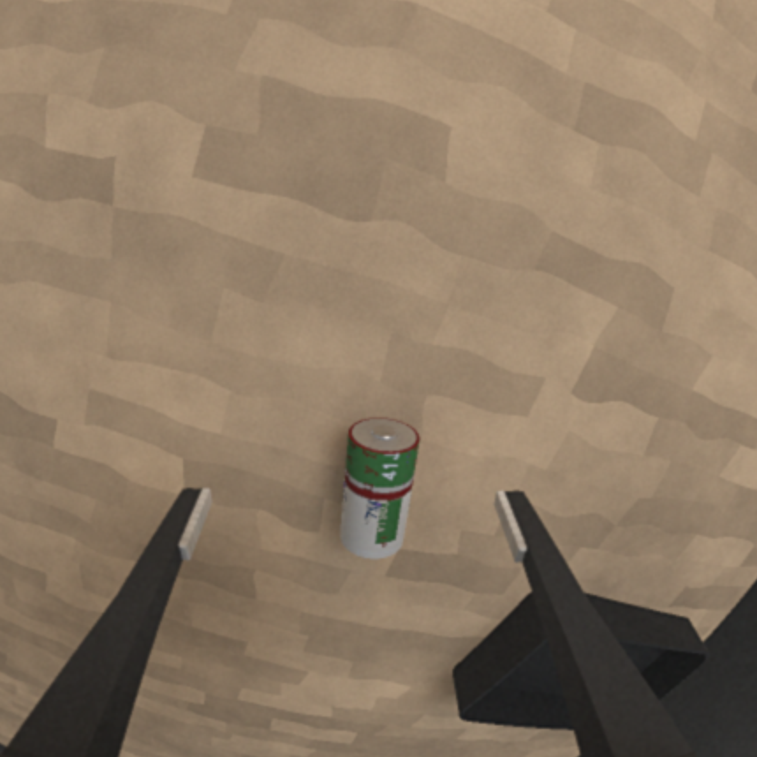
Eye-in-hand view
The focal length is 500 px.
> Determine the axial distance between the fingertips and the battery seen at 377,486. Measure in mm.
37 millimetres
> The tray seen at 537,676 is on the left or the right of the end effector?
Right
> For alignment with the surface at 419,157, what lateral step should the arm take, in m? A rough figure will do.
Right by 0.02 metres
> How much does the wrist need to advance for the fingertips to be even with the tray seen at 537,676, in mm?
61 millimetres
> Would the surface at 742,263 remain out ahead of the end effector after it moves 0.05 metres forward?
Yes
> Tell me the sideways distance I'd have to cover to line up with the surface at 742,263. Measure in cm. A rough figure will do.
Right by 17 centimetres
